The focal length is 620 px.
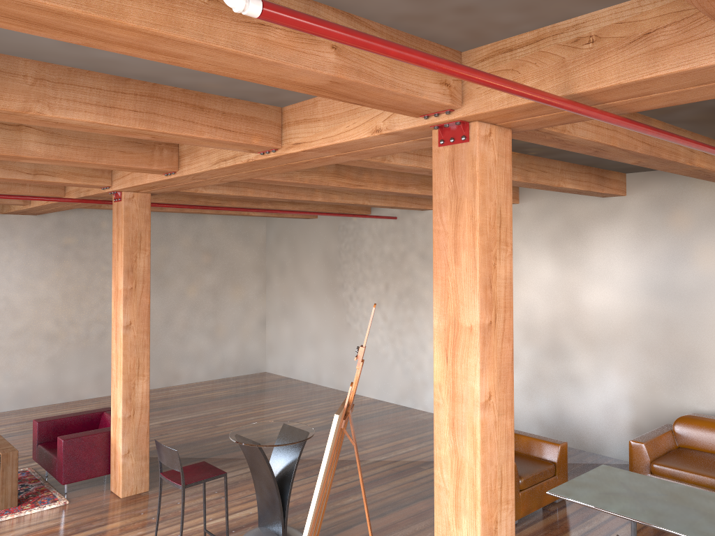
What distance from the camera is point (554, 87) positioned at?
2563mm

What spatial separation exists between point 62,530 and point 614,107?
5622mm

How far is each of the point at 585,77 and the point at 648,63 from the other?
0.81 feet

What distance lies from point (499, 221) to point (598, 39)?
993mm

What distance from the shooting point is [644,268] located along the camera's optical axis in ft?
23.5

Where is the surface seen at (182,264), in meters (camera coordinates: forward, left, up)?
(11.69, 3.31, -0.48)

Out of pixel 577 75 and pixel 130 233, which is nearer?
pixel 577 75

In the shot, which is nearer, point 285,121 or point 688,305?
point 285,121

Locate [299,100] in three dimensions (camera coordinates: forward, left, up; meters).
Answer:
(3.82, 0.36, 0.86)

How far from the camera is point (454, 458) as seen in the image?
306 centimetres

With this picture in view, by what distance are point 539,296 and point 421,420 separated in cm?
257

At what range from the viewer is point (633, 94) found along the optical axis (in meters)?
2.51

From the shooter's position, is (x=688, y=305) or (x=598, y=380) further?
(x=598, y=380)

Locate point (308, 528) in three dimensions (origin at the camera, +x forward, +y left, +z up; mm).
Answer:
(3381, 269, -1582)

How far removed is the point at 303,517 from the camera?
573cm

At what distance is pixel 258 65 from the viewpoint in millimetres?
2256

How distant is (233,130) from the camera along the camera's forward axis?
376 centimetres

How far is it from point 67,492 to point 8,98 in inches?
193

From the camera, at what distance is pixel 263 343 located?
12863mm

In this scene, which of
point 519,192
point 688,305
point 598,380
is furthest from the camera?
point 519,192

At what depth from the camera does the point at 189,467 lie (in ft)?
16.4

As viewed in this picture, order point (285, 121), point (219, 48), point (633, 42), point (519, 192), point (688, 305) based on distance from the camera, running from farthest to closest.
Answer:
point (519, 192) → point (688, 305) → point (285, 121) → point (633, 42) → point (219, 48)

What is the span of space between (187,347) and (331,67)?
1022 cm
